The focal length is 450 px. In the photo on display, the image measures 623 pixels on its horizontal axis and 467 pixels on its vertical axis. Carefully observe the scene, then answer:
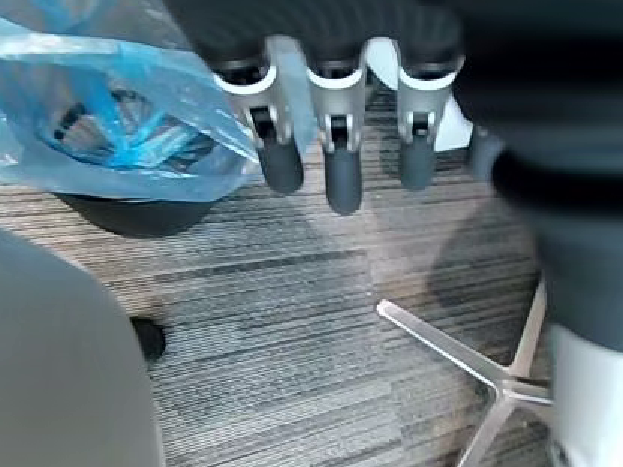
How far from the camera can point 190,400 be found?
0.549 metres

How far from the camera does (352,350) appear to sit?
61.0cm

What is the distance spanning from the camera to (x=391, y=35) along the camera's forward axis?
0.069 m

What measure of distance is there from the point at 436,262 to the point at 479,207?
0.411 ft

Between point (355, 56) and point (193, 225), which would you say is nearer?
point (355, 56)

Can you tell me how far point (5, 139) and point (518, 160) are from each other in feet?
0.948

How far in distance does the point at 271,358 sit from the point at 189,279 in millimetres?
140

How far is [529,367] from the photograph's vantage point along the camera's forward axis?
2.046 feet

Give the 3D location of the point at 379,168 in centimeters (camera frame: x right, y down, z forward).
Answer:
(10.3, -9.6, 67.2)

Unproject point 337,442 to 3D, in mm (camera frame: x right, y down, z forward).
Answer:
(35, 279, 582)

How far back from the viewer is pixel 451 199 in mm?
693

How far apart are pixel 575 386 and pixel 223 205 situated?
567 millimetres

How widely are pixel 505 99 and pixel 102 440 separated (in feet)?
0.608

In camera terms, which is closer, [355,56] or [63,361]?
[355,56]

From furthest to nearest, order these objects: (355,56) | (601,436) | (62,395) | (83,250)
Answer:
(83,250) → (62,395) → (355,56) → (601,436)

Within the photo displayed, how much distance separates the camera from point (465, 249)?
2.242ft

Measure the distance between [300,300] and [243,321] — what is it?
0.077m

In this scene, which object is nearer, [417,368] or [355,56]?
[355,56]

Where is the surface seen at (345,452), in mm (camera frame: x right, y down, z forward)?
(45, 295, 582)

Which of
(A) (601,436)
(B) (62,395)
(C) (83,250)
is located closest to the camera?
(A) (601,436)

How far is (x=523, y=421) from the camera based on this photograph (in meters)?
0.653

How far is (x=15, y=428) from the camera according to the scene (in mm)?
150

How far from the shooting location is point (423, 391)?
62.4cm
